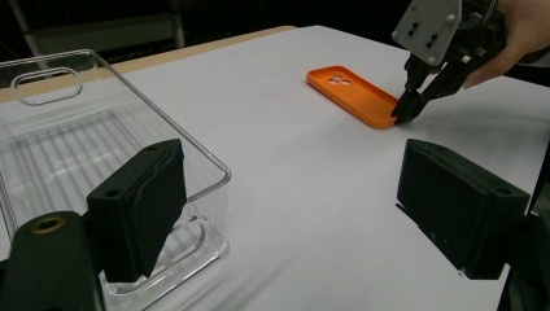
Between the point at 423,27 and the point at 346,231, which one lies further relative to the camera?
the point at 423,27

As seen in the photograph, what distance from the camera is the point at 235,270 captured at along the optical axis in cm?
19.4

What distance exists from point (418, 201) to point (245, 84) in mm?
359

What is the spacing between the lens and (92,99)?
0.33 meters

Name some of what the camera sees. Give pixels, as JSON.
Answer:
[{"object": "clear tray", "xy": [57, 144]}]

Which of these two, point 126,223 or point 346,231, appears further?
point 346,231

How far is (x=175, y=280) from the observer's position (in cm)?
18.1

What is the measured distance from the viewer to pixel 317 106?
1.250 ft

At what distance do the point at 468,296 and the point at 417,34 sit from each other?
23.1 cm

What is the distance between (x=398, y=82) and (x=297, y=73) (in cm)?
16.8

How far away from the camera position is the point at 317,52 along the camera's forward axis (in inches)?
21.61

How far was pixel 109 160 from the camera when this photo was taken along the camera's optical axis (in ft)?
0.89

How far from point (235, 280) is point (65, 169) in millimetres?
194

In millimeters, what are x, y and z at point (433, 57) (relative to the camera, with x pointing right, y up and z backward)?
(151, 93, -265)

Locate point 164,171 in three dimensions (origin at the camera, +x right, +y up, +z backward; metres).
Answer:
(-0.033, -0.005, -0.084)

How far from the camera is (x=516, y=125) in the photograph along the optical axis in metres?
0.38

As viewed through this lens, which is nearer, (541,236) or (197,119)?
(541,236)

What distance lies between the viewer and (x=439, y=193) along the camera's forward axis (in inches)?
3.27
